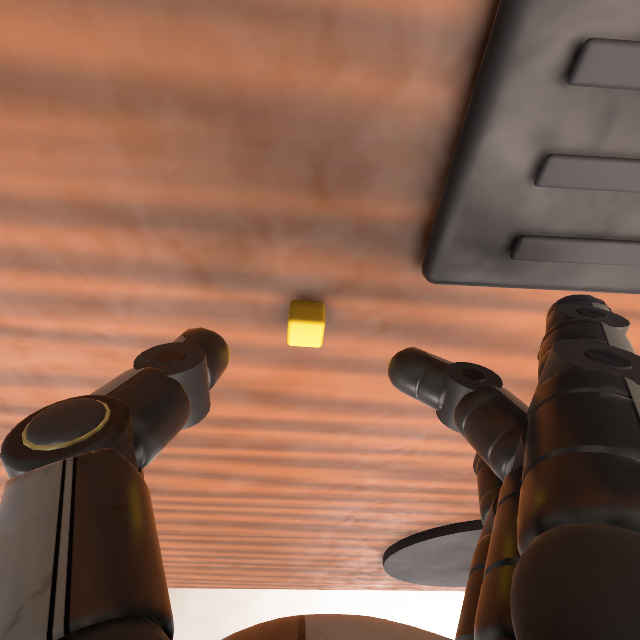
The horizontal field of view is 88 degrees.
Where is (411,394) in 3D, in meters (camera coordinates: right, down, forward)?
(0.040, 0.032, 0.144)

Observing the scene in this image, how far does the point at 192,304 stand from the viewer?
209 mm

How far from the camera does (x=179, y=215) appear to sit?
0.563 feet

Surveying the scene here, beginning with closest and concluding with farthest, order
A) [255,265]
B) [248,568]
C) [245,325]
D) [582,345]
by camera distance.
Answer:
[582,345]
[255,265]
[245,325]
[248,568]

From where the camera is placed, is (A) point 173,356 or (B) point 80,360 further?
(B) point 80,360

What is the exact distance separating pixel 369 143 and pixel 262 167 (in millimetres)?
51

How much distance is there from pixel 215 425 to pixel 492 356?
0.238 meters

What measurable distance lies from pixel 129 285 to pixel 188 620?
114.08 inches

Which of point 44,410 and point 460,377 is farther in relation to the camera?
point 460,377

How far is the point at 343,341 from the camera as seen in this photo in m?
0.231

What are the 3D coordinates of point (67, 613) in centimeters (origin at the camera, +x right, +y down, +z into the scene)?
(-4.0, 4.6, 5.2)

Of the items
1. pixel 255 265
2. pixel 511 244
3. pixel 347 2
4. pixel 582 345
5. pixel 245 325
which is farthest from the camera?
pixel 245 325

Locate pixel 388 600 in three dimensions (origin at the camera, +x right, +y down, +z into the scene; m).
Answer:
(0.477, 1.953, 2.307)

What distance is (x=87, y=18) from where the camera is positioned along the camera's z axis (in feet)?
0.402

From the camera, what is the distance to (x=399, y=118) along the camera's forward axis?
0.143 meters

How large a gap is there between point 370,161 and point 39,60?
139 mm

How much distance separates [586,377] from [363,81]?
0.132 m

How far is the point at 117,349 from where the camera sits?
0.236 meters

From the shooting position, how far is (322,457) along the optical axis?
33.8 centimetres

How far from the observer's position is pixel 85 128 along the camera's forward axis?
146 mm

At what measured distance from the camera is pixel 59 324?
220mm

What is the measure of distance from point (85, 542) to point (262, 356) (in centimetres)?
17.9

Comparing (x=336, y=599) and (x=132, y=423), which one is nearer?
(x=132, y=423)
